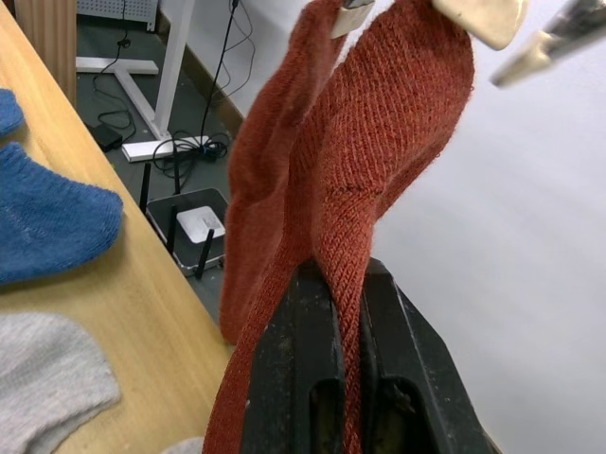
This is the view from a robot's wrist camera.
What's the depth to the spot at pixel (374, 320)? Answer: Approx. 6.5cm
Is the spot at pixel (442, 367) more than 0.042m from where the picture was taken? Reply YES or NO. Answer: YES
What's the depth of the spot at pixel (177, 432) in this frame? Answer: Approx. 16.1cm
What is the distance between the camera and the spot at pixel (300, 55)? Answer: Approx. 10.9cm
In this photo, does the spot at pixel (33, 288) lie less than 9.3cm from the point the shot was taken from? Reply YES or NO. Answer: NO
